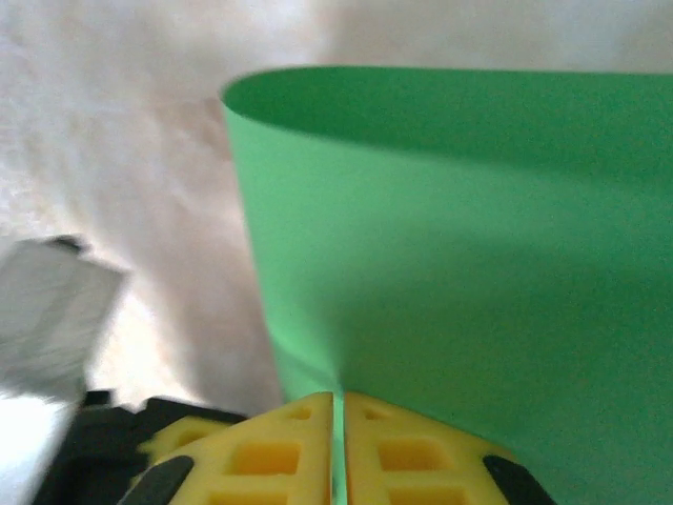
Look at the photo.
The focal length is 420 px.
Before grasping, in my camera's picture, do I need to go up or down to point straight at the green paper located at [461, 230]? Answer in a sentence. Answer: The gripper, to aim squarely at the green paper located at [461, 230], must move in the image up.
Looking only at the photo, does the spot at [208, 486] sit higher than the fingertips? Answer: No.
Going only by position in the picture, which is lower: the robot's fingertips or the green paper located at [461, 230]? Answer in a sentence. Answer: The robot's fingertips are lower in the picture.
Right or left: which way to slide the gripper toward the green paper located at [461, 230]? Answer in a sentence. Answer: Relative to my fingers, the green paper located at [461, 230] is on my right.
